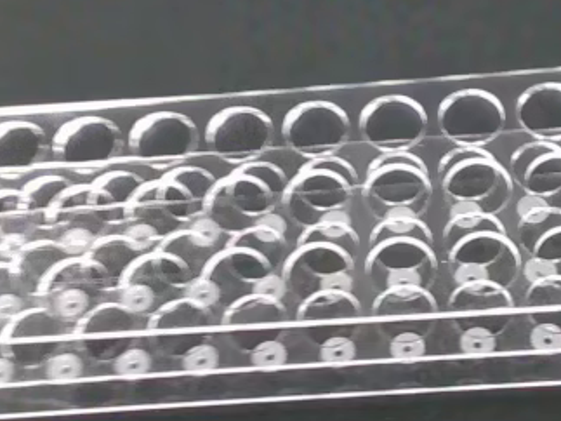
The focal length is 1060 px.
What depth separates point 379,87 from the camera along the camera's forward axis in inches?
13.36

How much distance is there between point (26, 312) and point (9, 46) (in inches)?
5.35

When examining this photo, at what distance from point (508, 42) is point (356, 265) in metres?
0.124

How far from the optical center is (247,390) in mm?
365

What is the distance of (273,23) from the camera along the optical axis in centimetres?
44.2

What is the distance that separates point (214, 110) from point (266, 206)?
1.55 inches

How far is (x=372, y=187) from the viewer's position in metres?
0.361

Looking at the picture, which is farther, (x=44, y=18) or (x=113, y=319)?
(x=44, y=18)

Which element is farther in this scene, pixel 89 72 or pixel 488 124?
pixel 89 72

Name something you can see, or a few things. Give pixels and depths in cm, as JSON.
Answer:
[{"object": "rack", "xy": [280, 263], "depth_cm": 36.6}]

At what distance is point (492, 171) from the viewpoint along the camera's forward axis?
0.357m

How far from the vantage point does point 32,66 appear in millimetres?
447

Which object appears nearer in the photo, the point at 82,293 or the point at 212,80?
the point at 82,293

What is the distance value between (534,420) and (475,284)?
5.0 cm

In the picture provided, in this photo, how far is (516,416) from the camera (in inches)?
13.79

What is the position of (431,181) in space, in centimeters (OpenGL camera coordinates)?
(5.1, 1.0, -35.6)

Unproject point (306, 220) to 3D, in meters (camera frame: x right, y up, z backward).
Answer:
(0.009, -0.003, -0.367)

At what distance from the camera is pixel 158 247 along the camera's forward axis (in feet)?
1.228
